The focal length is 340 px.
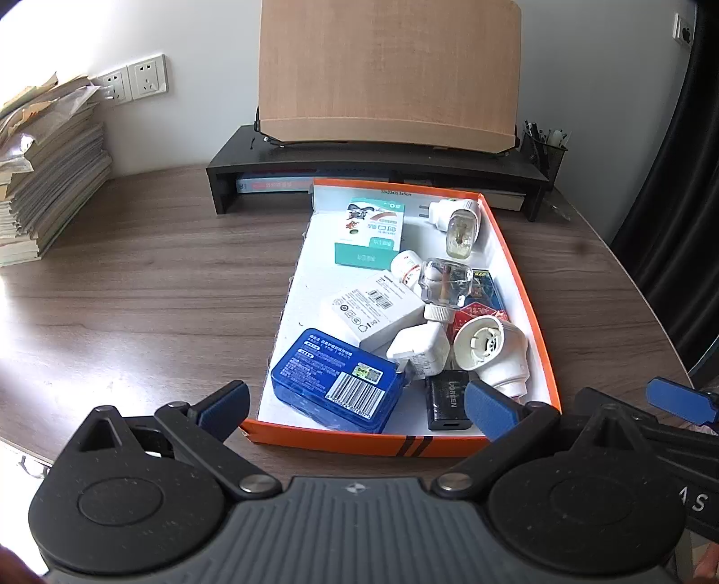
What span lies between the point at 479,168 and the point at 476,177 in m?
0.024

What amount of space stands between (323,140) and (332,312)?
0.277 m

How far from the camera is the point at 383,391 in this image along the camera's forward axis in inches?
9.06

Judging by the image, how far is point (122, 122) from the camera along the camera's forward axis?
0.486 m

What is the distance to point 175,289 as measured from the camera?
338mm

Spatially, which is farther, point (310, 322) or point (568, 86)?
point (568, 86)

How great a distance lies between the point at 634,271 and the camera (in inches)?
25.91

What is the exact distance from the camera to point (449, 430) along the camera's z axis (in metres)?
0.241

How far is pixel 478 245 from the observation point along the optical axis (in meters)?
0.398

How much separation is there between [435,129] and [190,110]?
0.455 m

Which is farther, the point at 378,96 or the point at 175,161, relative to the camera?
the point at 175,161

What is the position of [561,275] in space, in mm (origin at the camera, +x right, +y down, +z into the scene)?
(269, -41, 384)

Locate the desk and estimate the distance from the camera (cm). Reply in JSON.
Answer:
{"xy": [157, 279], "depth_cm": 34.9}

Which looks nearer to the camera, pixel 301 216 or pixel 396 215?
pixel 396 215

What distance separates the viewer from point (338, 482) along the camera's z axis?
2.40 inches

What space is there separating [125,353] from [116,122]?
55.0 centimetres

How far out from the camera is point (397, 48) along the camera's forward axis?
1.199 ft

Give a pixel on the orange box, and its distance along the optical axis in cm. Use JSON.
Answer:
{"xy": [532, 325], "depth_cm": 26.0}

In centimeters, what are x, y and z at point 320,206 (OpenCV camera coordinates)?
(-5.1, -13.6, 43.8)
